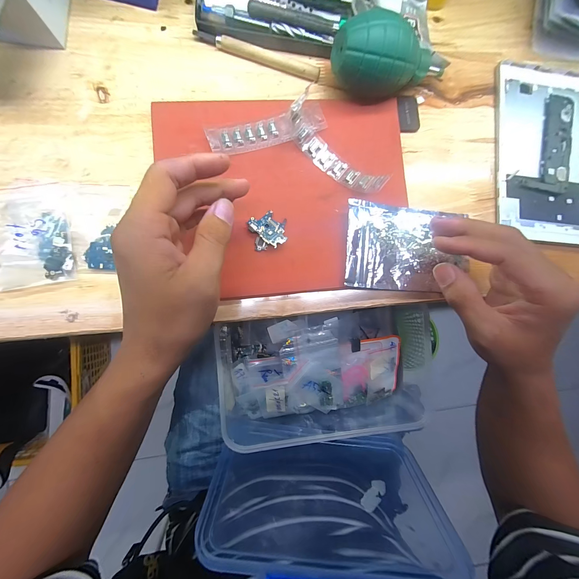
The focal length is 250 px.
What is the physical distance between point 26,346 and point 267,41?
98.4 cm

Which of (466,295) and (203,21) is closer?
(466,295)

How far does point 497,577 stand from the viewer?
241 mm

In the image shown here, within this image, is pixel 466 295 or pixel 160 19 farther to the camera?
pixel 160 19

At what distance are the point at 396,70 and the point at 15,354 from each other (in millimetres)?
1068

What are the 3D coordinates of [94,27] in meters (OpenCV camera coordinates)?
(-0.190, -0.255, 0.240)

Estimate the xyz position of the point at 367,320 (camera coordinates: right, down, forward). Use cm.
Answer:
(10.8, 4.3, 34.1)

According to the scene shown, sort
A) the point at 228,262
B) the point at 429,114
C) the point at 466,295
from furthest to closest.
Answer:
the point at 429,114
the point at 228,262
the point at 466,295

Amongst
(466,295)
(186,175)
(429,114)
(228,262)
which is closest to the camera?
(186,175)

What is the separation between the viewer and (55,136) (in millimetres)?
231

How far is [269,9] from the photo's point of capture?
0.237m

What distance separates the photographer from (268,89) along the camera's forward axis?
257 millimetres

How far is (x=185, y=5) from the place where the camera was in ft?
0.828

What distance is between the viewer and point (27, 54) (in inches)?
9.01

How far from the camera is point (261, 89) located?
25.6cm

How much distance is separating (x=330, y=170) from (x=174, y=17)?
221mm

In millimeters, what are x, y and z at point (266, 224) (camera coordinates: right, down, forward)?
(-22, -62, 235)

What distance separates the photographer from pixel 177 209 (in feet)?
0.551

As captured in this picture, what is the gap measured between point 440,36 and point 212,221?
35.0 cm

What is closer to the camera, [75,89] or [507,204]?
[75,89]

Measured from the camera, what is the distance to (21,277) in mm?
219

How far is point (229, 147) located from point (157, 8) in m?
0.165

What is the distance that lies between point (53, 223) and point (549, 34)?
56.1 cm
